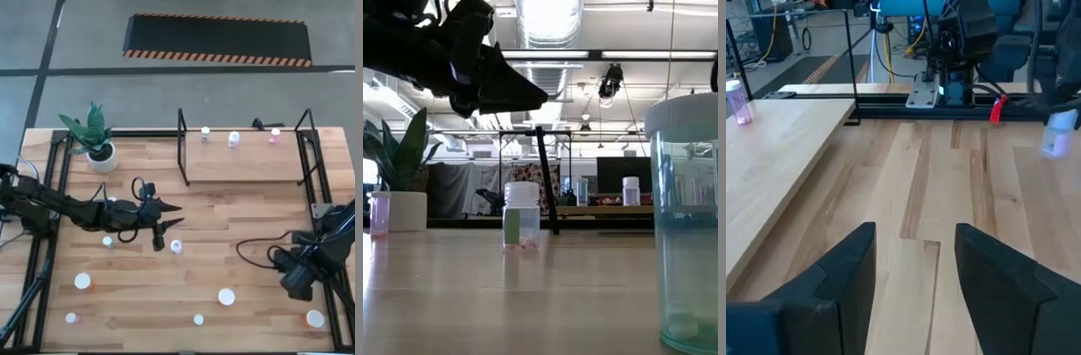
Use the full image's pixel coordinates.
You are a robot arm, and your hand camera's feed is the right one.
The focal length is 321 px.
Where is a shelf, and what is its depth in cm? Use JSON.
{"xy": [757, 187], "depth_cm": 34.6}
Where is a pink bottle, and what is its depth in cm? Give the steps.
Position in the image: (738, 102)
Edges: (728, 79), (748, 122)
Size in the image = √((748 - 728)² + (122 - 79)²) = 47 px
Actual size ≈ 6.7 cm
Distance from the camera = focal length × actual size / size in the image = 321 × 6.7 / 47 = 45.8 cm
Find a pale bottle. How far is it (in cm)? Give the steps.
Position in the image: (1058, 133)
Edges: (1045, 129), (1071, 136)
Size in the image = √((1071 - 1045)² + (136 - 129)²) = 27 px
Actual size ≈ 3.3 cm
Distance from the camera = focal length × actual size / size in the image = 321 × 3.3 / 27 = 39.2 cm
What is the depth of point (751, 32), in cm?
386.9
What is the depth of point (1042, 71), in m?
0.34
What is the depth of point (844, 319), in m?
0.06
